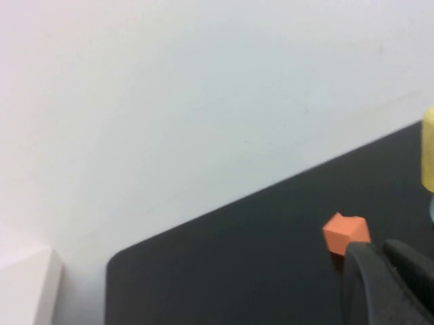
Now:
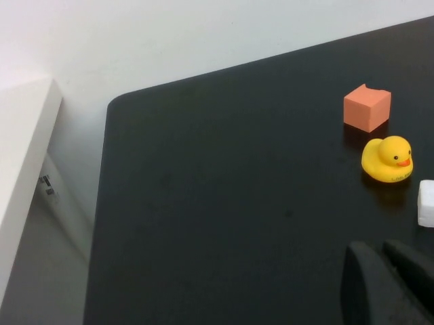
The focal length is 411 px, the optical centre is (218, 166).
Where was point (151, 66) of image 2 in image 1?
[144, 220]
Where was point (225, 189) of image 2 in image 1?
out of view
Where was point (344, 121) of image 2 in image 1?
[330, 250]
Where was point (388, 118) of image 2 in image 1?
[369, 241]
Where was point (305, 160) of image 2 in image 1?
[300, 296]
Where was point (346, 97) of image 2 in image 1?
[324, 228]
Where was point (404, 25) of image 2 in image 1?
[366, 149]
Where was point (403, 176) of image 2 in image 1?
hidden
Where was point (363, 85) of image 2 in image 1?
[338, 214]
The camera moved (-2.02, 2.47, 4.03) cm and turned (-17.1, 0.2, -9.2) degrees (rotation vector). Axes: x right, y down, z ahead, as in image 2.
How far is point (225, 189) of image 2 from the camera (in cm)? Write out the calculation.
Match in image 1: out of view, so can't triangulate
Estimated depth ≈ 48.2 cm
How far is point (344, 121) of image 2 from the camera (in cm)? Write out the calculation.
Match in image 1: (330, 250)
Lens distortion: small
Without the rotation = (330, 250) rotated by (17.1, -0.2, 9.2) degrees = (321, 143)
Disparity in x = 321 − 344 = -23 px
Pixels from centre = 321 − 218 = 103 px
Depth = (focal length × move right − pixels from centre × move ahead) / disparity = (411 × (-2.02) − 103 × 4.03) / (-23) = (-830.22 − 415.09) / (-23) = -1245.31 / (-23) = 54.1 cm
